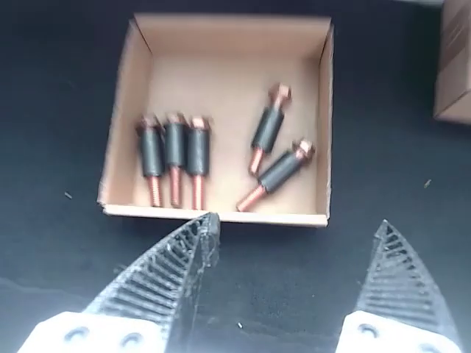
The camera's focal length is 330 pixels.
Q1. How wide is the dark metal sleeve at (272,118), so I know how far to open the claw (cm)? Leave out the unit.
A1. 1.7

Q2. In the actual world, the dark metal sleeve at (272,118) is how far from the cardboard box at (211,65) (cm)? Leave out the unit.
A2. 8.0

Q3. How long is the dark metal sleeve at (272,118), measured along its longest visible side (cm)? Leave out the unit.
A3. 3.3

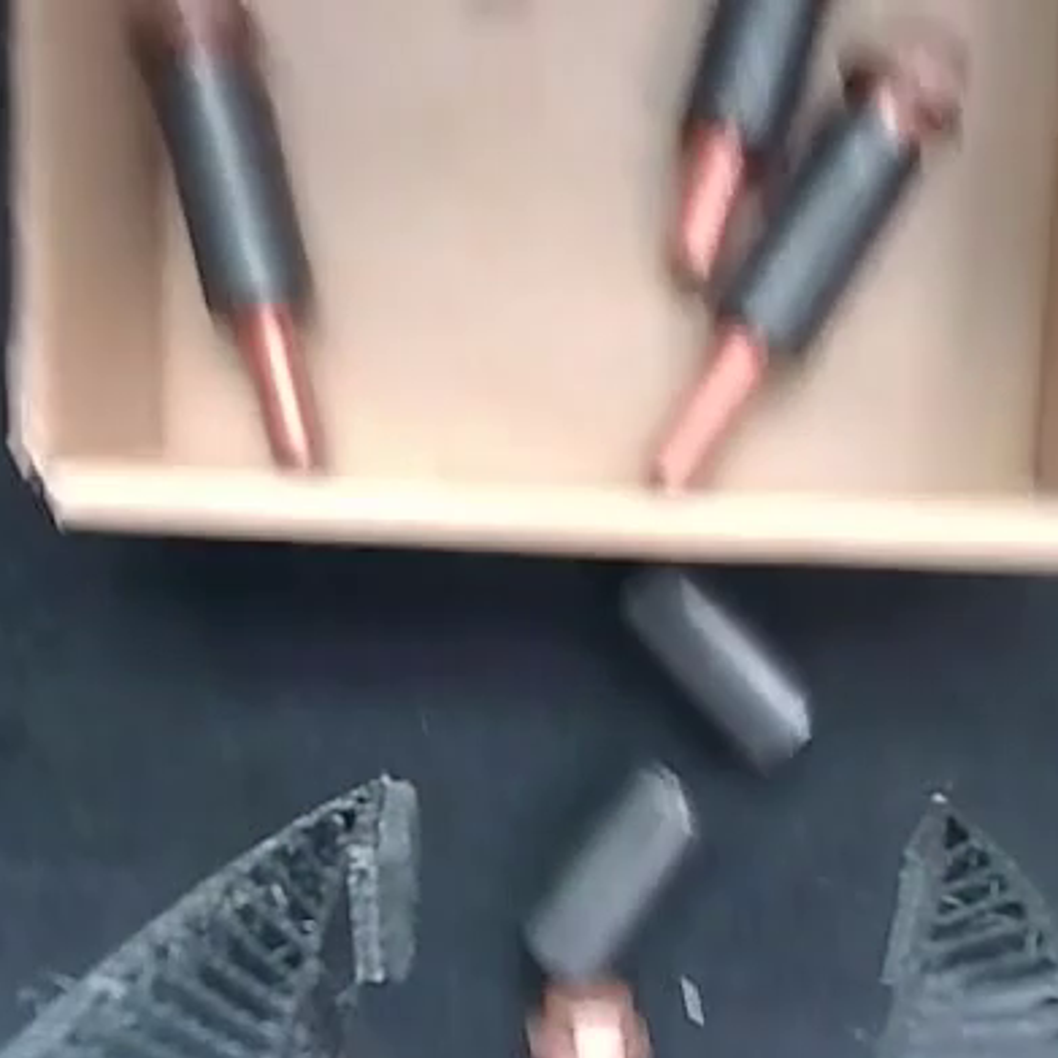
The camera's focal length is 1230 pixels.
Q4. How wide is the dark cylindrical metal sleeve at (853,177), so I know how far to open the claw (cm)? Leave out the unit.
A4. 1.5

Q5. In the actual world, the cardboard box at (480,147) is how far from the copper bolt at (588,1040) (cm)? Leave out the unit.
A5. 15.1

Q6. How long is the dark cylindrical metal sleeve at (853,177), measured along its longest visible side (cm)? Leave out the unit.
A6. 3.7

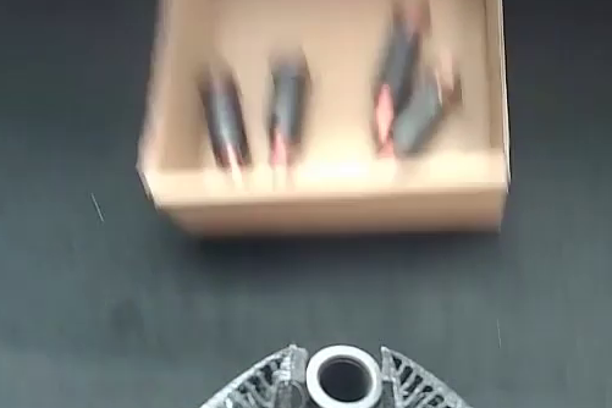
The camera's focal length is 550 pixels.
Q7. In the actual world, the dark metal sleeve at (219,91) is how far from the brown cardboard box at (341,191) (cm)? Leave out the unit.
A7. 9.8

